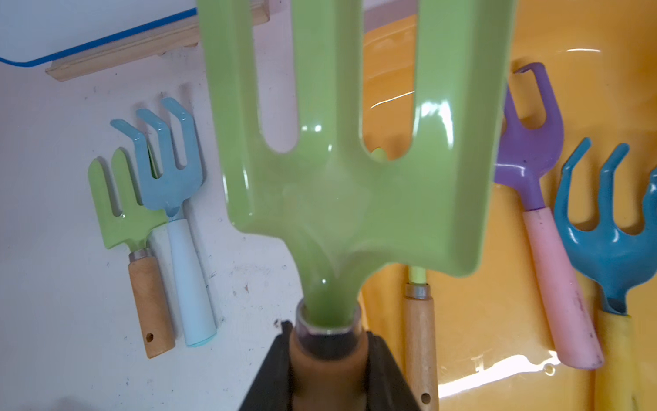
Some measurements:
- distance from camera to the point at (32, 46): 0.253 m
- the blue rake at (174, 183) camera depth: 0.277 m
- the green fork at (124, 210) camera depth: 0.286 m
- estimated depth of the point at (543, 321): 0.230 m
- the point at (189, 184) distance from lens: 0.275 m
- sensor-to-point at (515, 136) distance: 0.221 m
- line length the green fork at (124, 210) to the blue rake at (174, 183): 0.060 m
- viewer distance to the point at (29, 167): 0.314 m
